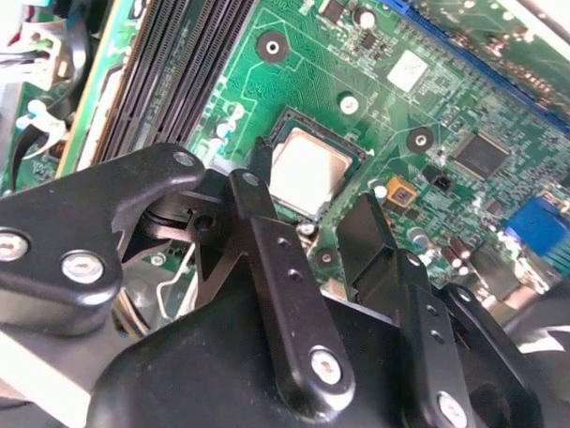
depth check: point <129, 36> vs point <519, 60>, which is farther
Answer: point <129, 36>
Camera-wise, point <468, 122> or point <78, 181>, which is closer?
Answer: point <78, 181>
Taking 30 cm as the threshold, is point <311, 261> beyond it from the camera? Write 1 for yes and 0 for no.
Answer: 0
